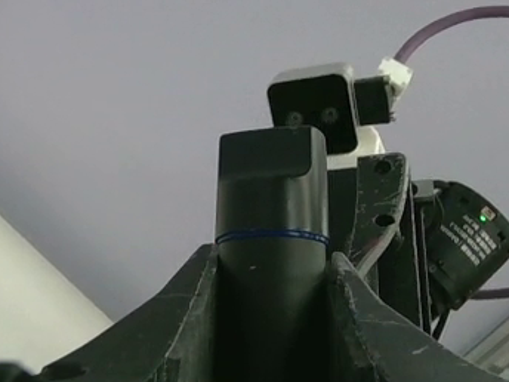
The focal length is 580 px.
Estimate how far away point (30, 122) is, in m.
0.83
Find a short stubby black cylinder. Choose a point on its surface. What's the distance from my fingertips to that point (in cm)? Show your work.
Where the fingertips would meet: pixel (271, 265), depth ≈ 14.9 cm
Short stubby black cylinder: pixel (271, 359), depth ≈ 11.6 cm
Ahead = object depth − fingertip depth = 11.6 − 14.9 = -3.3 cm
Right of the fingertips ≈ 0.0 cm
Down from the fingertips ≈ 1.5 cm
Straight-line distance = √(ahead² + right² + down²) = √((-3.3)² + 0.0² + 1.5²) = 3.6 cm
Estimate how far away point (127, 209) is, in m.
0.84
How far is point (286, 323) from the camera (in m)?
0.12
